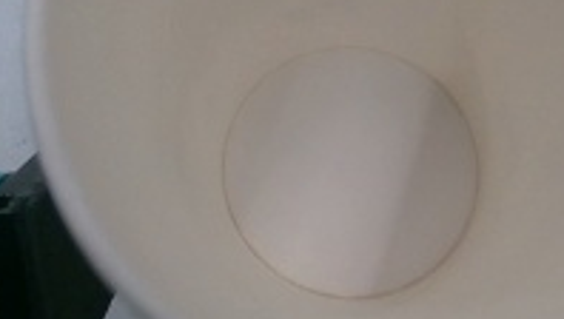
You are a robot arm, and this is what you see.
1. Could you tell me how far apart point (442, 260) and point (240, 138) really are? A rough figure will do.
5 centimeters
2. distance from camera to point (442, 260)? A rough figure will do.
13 centimeters
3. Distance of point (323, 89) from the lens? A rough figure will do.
14 centimeters
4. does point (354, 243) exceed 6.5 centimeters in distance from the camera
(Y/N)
Y
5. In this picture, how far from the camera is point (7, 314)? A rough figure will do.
8 centimeters
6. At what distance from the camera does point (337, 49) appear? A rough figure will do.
14 centimeters
